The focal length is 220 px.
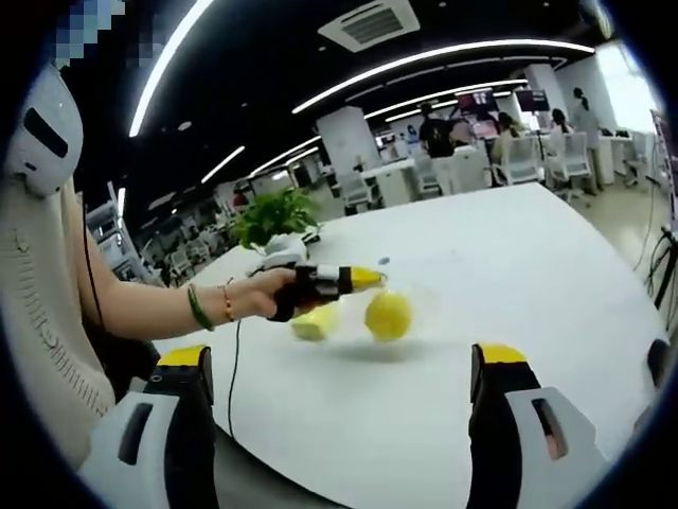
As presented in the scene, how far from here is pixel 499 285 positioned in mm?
379

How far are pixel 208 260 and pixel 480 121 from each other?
649.9 centimetres

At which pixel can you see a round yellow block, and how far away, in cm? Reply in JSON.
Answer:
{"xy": [388, 315], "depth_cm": 32.5}

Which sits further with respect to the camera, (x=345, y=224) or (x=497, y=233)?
(x=345, y=224)

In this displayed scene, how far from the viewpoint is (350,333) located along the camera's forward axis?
0.446m

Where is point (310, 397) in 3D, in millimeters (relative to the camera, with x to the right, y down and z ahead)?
(-51, 251, 324)

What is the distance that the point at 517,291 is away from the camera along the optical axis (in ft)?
1.108

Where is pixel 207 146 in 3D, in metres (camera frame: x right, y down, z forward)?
(-2.871, -2.235, 3.815)

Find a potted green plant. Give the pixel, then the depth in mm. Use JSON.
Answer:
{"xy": [272, 215], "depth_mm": 834}

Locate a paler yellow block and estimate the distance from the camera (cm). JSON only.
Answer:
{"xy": [313, 323], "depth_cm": 45.6}

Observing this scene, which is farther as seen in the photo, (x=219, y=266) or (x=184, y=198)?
(x=184, y=198)

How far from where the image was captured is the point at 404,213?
102.7 cm

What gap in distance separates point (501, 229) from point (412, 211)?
49.8cm

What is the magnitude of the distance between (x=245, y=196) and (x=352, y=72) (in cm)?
401.9

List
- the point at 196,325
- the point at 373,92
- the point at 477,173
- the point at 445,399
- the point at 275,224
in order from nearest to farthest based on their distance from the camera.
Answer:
the point at 445,399
the point at 196,325
the point at 275,224
the point at 477,173
the point at 373,92

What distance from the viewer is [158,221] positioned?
4.424 meters

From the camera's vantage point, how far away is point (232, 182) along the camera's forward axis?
529.3cm

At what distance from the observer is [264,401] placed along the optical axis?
1.101 feet

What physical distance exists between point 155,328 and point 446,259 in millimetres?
647

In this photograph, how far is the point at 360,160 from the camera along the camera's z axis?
5553 mm

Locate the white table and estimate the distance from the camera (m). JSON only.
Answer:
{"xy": [509, 266], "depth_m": 0.410}
